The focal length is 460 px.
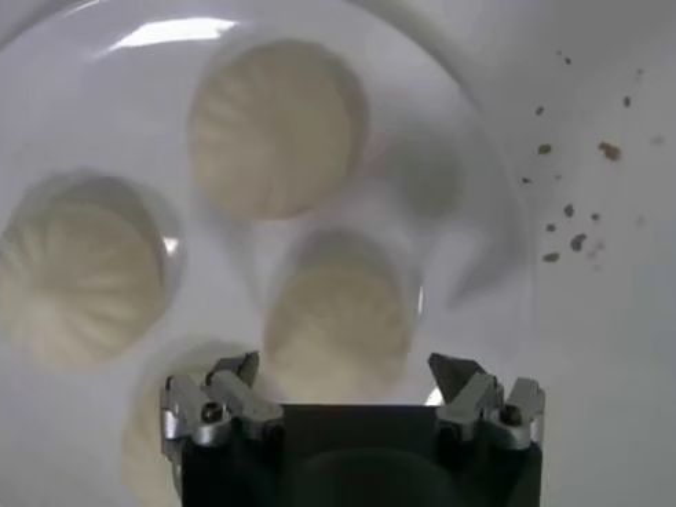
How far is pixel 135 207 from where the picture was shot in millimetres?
229

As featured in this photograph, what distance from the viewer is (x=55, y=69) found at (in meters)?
0.21

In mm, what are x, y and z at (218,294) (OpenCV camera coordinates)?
(-64, 22, 242)

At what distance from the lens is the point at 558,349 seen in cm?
27.7

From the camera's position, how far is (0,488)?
23.0cm

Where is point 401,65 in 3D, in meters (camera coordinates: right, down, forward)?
(0.031, -0.093, 0.228)

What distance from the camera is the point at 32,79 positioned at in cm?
20.4

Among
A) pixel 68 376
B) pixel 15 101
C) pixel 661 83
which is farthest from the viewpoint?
pixel 661 83

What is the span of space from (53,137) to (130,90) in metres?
0.04

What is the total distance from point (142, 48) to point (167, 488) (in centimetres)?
23.1

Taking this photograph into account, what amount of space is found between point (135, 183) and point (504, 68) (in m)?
0.20

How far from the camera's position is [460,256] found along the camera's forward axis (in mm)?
254

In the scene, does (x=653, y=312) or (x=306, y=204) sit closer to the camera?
(x=306, y=204)

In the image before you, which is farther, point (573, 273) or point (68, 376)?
point (573, 273)

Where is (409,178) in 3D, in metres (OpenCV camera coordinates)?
(0.038, -0.040, 0.244)

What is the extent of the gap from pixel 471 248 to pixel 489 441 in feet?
0.41

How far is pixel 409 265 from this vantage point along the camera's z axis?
9.96 inches

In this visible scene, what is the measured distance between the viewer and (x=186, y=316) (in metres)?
0.24

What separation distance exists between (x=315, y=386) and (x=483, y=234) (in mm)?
127

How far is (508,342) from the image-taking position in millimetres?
264

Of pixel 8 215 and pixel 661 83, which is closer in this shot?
pixel 8 215

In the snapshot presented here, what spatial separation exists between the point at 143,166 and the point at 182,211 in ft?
0.10

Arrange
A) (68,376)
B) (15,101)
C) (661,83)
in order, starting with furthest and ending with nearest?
1. (661,83)
2. (68,376)
3. (15,101)
